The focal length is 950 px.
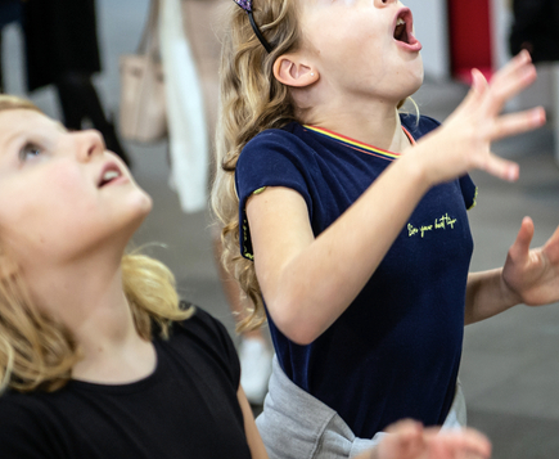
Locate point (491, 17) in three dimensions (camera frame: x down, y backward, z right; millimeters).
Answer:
(-1590, -7127, 1589)

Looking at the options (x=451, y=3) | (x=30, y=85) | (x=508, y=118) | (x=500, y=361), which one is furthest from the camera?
(x=451, y=3)

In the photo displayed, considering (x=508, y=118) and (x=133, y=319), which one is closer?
(x=508, y=118)

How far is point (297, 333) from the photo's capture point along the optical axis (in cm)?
110

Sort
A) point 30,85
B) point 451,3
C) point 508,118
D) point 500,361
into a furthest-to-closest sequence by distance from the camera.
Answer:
point 451,3
point 30,85
point 500,361
point 508,118

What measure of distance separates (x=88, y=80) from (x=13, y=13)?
0.55 meters

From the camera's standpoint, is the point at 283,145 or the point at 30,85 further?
the point at 30,85

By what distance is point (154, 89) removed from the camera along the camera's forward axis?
3.02 metres

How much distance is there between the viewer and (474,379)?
118 inches

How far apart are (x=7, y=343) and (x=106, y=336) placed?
12cm

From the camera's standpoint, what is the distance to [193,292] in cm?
372

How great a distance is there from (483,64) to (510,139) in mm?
1774

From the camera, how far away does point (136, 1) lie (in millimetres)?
10765

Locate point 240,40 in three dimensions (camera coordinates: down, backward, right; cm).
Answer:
(-29, -146, -6)

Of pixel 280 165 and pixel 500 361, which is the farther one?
pixel 500 361

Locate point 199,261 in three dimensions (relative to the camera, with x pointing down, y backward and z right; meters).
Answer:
(0.14, -4.07, -0.34)

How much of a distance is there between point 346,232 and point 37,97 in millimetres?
6680

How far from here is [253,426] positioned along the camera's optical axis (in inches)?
50.9

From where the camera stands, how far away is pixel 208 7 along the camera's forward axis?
2.82m

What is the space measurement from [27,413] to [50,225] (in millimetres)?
221

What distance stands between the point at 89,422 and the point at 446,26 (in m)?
6.59

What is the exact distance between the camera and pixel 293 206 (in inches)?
46.0

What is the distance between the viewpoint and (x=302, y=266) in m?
1.07
